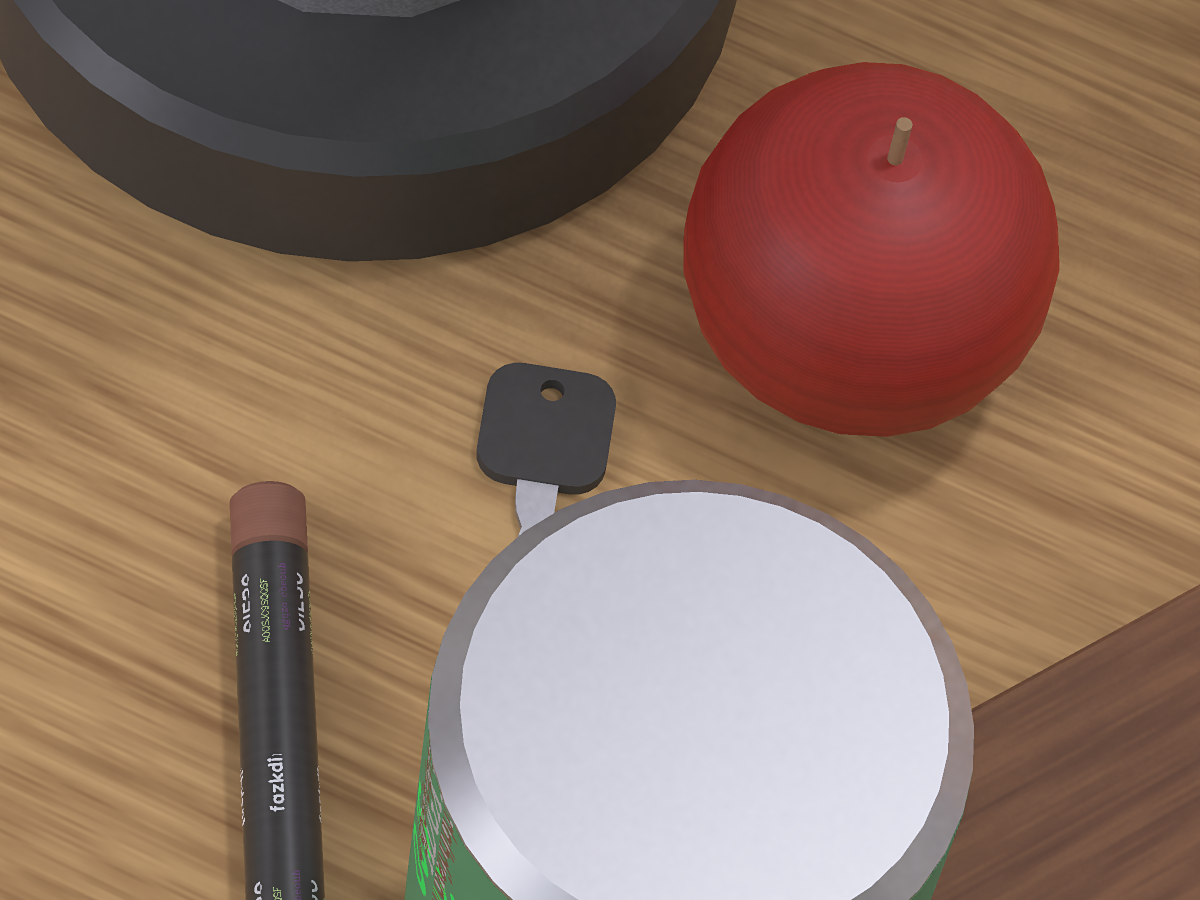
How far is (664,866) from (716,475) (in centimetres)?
16.2

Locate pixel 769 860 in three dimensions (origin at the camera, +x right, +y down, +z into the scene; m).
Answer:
(0.022, 0.054, 0.609)

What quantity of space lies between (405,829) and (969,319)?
12.0cm

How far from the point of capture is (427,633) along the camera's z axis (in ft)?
2.438

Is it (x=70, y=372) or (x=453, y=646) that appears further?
(x=70, y=372)

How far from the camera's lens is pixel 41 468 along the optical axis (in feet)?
2.465

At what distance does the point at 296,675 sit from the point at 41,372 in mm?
74

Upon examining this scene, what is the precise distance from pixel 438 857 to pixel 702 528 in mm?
58

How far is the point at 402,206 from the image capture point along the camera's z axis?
0.756 metres

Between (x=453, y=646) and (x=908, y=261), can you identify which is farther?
(x=908, y=261)

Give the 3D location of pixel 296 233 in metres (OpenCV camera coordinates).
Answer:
(-0.050, -0.036, 0.763)

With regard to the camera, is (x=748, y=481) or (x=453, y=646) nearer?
(x=453, y=646)

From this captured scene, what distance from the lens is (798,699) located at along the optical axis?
621 millimetres

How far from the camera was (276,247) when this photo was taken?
768 mm

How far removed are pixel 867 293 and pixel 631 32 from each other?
0.224ft

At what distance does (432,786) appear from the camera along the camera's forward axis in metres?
0.620

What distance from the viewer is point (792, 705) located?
24.41 inches

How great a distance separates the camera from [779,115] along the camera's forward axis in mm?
736

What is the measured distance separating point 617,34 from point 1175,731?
5.81 inches

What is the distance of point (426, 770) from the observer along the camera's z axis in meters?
0.625

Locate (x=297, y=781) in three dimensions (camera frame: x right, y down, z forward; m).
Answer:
(-0.047, 0.051, 0.716)
